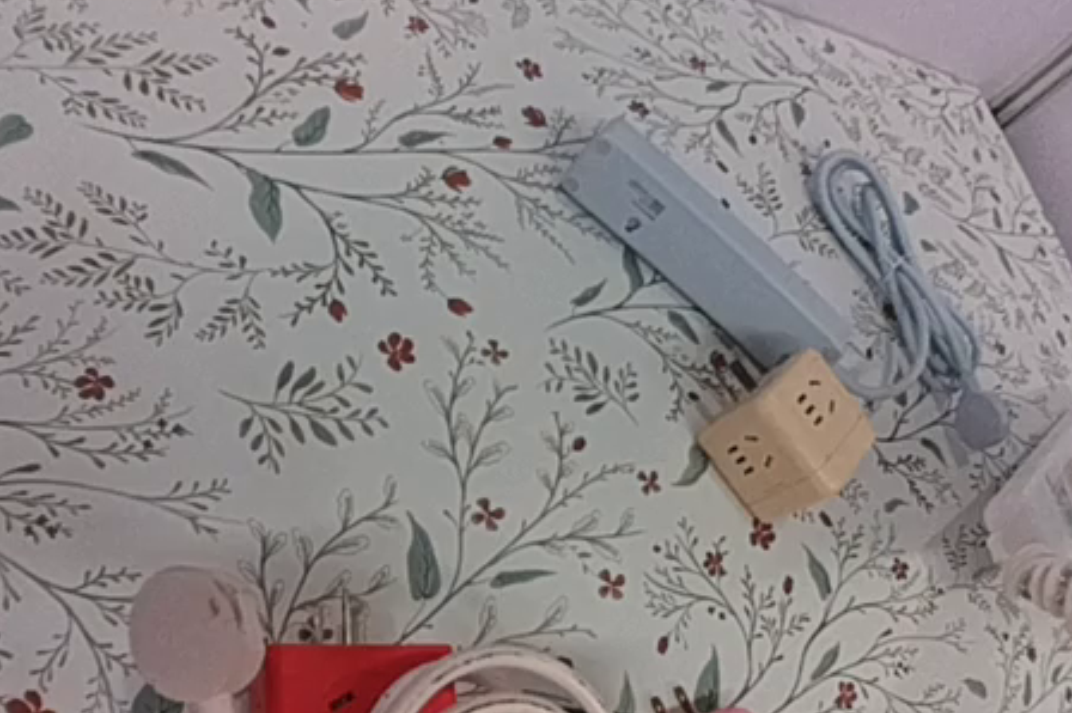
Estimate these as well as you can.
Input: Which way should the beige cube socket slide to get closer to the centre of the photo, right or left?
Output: left
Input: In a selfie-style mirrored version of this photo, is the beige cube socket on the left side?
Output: yes
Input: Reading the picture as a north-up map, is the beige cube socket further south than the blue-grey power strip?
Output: yes
